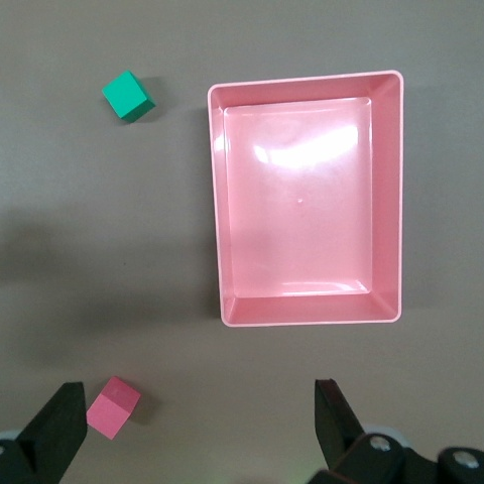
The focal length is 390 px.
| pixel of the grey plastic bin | no grey plastic bin in this image |
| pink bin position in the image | x=220, y=201 |
